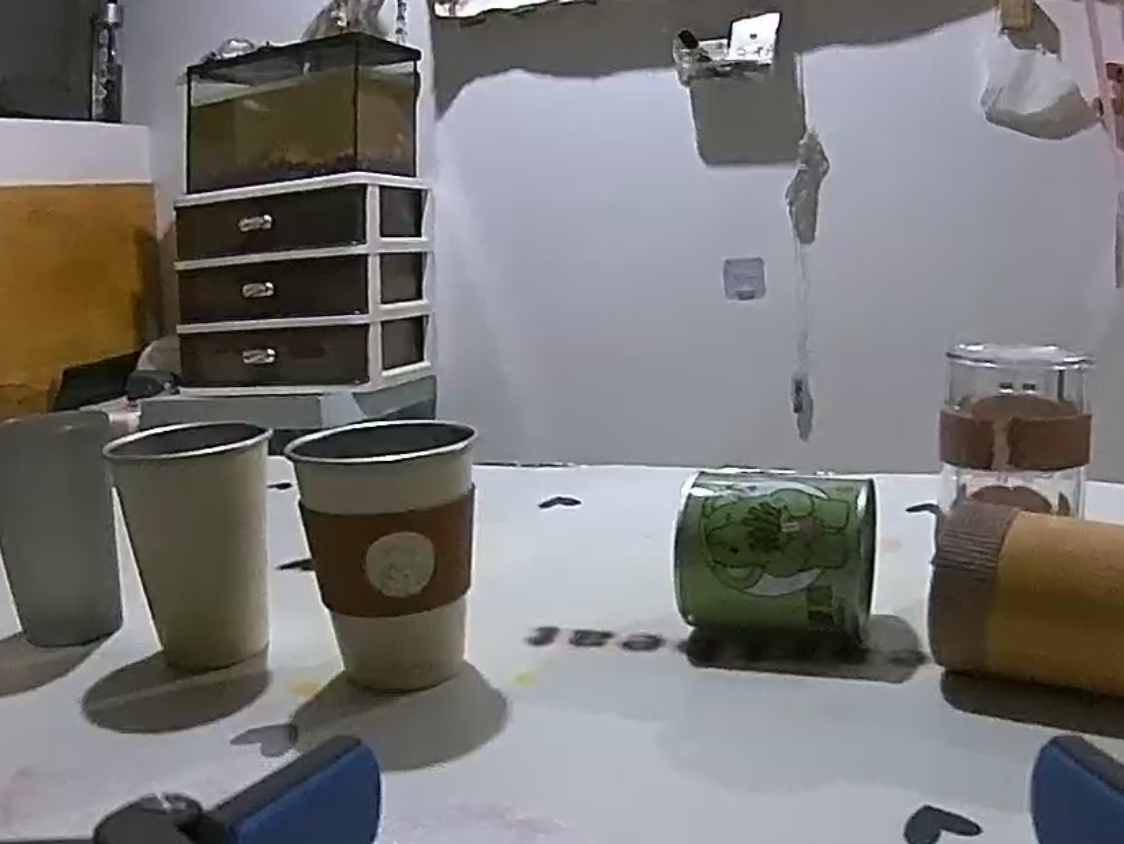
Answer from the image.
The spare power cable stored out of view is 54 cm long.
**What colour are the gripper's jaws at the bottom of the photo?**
Blue and black

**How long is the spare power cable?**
54 cm

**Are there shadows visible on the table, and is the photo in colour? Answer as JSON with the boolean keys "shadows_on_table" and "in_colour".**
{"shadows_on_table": true, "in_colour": true}

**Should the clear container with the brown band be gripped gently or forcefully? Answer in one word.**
Gently

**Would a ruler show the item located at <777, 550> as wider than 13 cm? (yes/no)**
no

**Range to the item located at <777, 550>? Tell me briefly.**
Maybe 42.4 cm.

